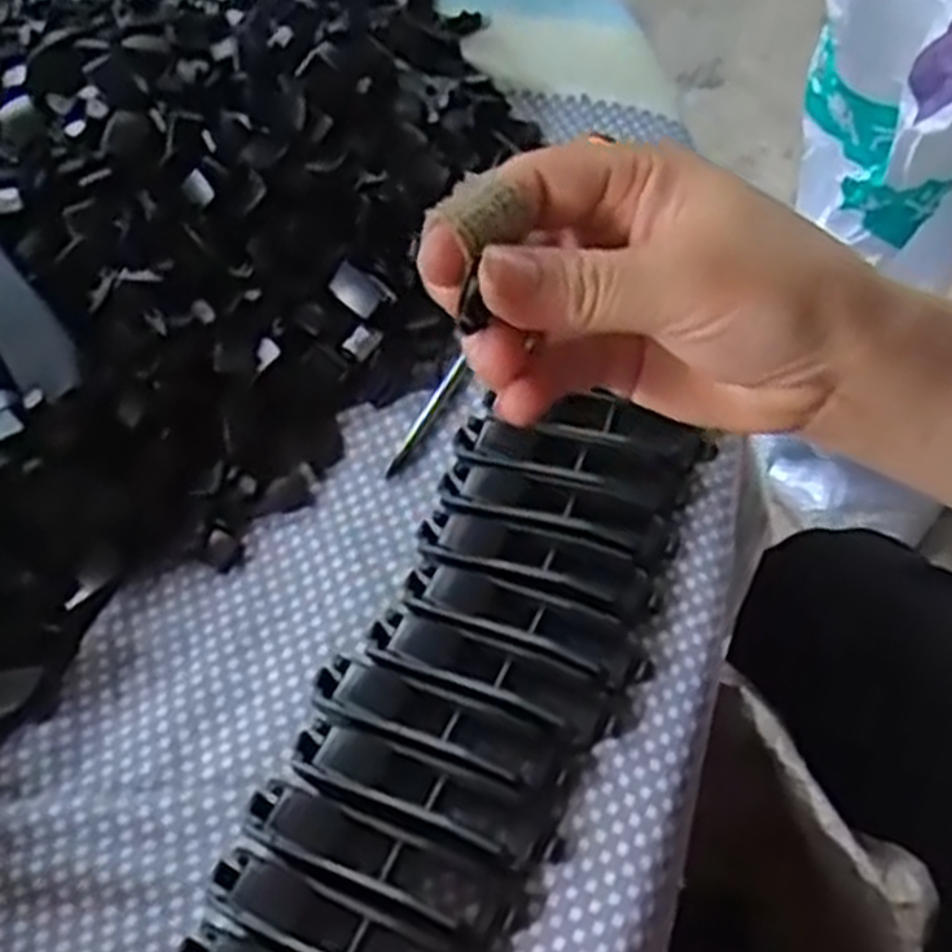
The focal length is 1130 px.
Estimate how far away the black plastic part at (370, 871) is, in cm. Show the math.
Edge pixels: (251, 800), (512, 923)
True size ≈ 7.4 cm
Size in pixels = √((512 − 251)² + (923 − 800)²) = 289 px
Distance from the camera = focal length × true size / size in pixels = 1130 × 7.4 / 289 = 28.9 cm
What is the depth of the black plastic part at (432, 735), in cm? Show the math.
Edge pixels: (320, 672), (565, 776)
True size ≈ 7.4 cm
Size in pixels = √((565 − 320)² + (776 − 672)²) = 266 px
Distance from the camera = focal length × true size / size in pixels = 1130 × 7.4 / 266 = 31.4 cm
